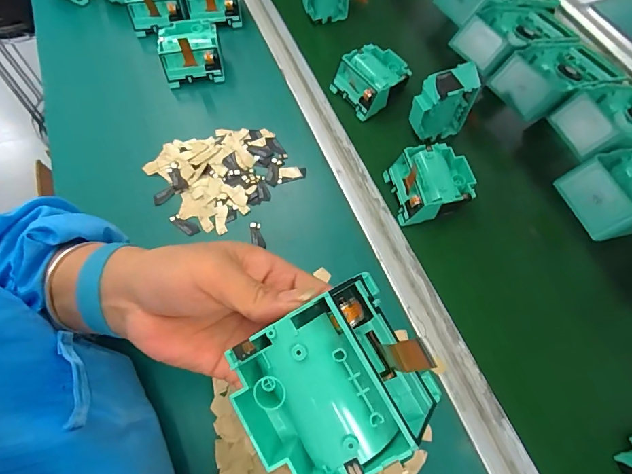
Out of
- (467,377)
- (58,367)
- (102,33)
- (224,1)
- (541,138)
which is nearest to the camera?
(58,367)

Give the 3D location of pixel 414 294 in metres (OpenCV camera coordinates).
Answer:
(0.096, 0.056, 0.384)

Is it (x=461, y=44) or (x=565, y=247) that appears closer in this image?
(x=565, y=247)

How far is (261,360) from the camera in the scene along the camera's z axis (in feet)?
0.59

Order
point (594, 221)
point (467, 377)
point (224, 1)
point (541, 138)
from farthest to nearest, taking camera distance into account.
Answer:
point (224, 1) > point (541, 138) > point (594, 221) > point (467, 377)

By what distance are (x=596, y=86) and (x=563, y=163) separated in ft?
0.36

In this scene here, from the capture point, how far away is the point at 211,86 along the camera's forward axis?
1.701ft

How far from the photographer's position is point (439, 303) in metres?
0.38

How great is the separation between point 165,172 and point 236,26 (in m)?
0.26

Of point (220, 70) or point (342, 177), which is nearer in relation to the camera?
point (342, 177)

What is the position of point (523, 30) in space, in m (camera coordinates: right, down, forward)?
(0.289, -0.287, 0.551)

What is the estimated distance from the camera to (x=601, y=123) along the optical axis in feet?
1.44

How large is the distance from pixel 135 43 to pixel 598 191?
66.2cm

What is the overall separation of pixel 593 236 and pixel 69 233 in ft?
1.53

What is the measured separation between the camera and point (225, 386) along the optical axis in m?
0.35

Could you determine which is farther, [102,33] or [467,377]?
[102,33]

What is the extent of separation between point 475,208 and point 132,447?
0.40 m

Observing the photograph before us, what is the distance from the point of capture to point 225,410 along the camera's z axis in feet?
1.11

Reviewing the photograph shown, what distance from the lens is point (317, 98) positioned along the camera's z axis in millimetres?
509

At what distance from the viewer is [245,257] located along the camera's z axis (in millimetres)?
216

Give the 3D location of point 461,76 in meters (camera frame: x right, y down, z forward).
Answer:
(0.158, -0.175, 0.429)

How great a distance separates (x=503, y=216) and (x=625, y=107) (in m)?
0.22

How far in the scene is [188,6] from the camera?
1.782 ft
